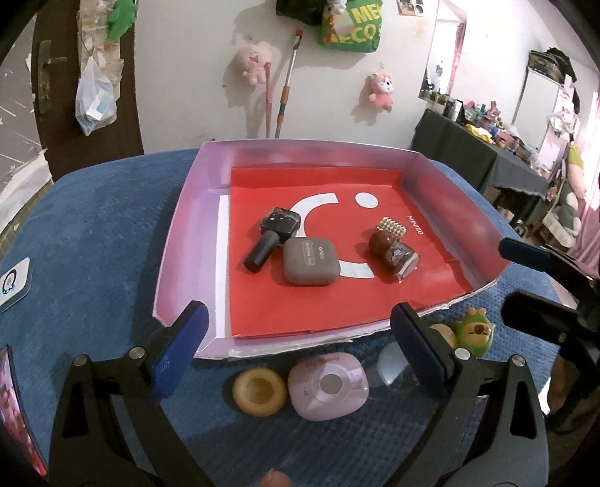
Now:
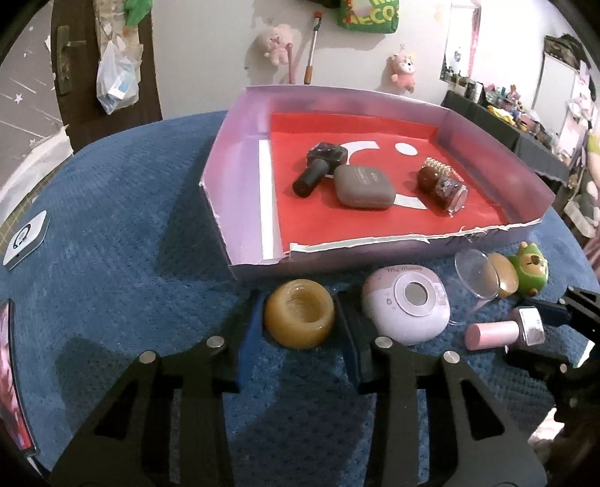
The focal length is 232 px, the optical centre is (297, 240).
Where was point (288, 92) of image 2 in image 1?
[250, 144]
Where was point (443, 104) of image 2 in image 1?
[421, 123]
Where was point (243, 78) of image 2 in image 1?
[220, 97]
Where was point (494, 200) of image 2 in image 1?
[452, 254]
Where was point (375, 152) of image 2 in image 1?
[333, 208]
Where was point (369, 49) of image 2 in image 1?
[348, 68]
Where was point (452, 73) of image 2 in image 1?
[431, 91]
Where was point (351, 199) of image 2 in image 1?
[296, 278]
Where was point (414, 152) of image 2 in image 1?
[375, 203]
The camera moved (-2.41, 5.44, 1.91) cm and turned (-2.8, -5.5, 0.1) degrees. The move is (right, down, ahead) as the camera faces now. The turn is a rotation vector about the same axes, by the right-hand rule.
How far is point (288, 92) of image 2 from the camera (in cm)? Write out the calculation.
In image 1: (250, 144)
Lens distortion: too large to triangulate
Estimated depth ≈ 24.2 cm
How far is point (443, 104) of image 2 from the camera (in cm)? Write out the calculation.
In image 1: (421, 123)
Lens distortion: too large to triangulate
Estimated depth ≈ 117.1 cm
